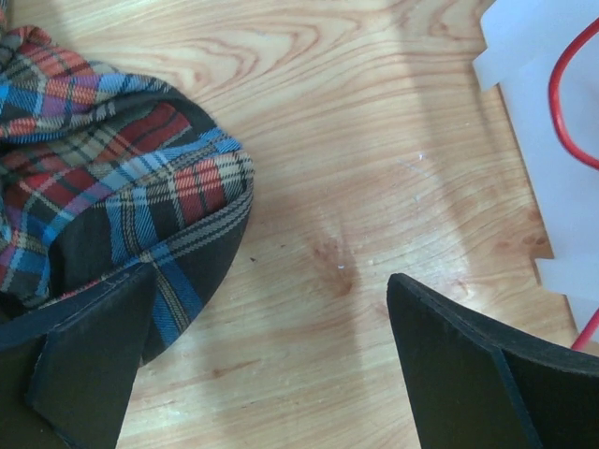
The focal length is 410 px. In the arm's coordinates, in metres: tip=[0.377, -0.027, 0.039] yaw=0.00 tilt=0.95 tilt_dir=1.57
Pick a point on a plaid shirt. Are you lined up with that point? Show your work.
Plaid shirt: pixel (107, 173)
Spot straight below the gripper: (272, 276)
Error right in the picture: about -0.059 m
Error up in the picture: about 0.036 m
Picture right, in the arm's axes = (cos(yaw), sin(yaw)) = (cos(0.00), sin(0.00)) = (1.000, 0.000)
Picture up, in the arm's axes = (-sin(yaw), cos(yaw)) = (0.000, 1.000)
Move = error right * picture right + error up * picture up = -0.059 * (1.000, 0.000) + 0.036 * (0.000, 1.000) = (-0.059, 0.036) m
New position = tip + move = (0.377, -0.027) + (-0.059, 0.036) = (0.318, 0.009) m
Length of the move = sqrt((-0.059)^2 + 0.036^2) = 0.069 m
Lined up (within 0.02 m)? 0.069 >= 0.02, so no
